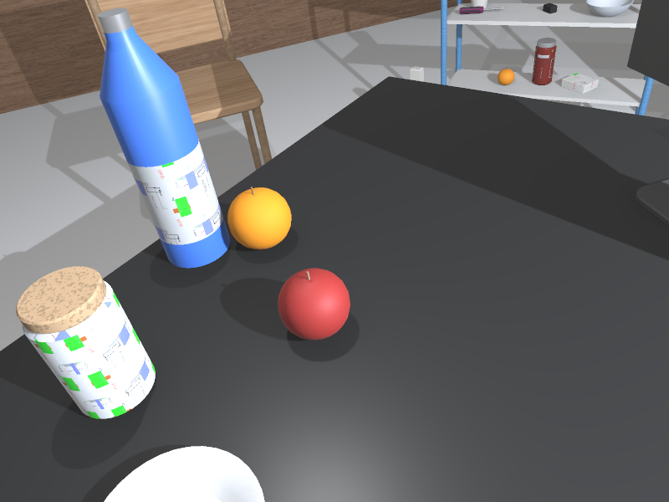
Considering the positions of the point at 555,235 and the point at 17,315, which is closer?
the point at 17,315

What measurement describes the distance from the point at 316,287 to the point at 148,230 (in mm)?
1559

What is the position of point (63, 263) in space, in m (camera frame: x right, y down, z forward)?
(-0.946, 0.045, 1.851)

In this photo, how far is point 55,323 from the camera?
0.445 meters

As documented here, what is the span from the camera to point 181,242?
2.216 ft

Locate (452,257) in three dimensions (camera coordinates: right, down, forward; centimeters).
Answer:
(14.7, 0.8, 65.5)

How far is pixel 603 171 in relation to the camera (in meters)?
0.755

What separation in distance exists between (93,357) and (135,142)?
243mm

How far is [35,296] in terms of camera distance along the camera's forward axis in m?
0.471

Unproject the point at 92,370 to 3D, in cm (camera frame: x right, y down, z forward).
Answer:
(-22.1, 10.9, 48.3)

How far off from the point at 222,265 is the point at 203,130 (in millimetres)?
2008

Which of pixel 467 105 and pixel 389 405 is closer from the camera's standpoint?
pixel 389 405

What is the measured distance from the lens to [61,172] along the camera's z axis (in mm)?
2391

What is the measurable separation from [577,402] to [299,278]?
28.9 cm

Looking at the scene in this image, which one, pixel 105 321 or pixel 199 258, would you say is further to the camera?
pixel 199 258

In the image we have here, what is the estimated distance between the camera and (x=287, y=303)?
21.40 inches

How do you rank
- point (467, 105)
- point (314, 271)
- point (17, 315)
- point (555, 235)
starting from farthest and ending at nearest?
point (467, 105) → point (555, 235) → point (314, 271) → point (17, 315)

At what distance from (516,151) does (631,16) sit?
1156 millimetres

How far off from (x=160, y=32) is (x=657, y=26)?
153.4 cm

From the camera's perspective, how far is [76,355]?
467mm

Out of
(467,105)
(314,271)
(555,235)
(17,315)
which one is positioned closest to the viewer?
(17,315)

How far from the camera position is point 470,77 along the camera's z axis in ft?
6.610

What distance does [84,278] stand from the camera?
0.483m
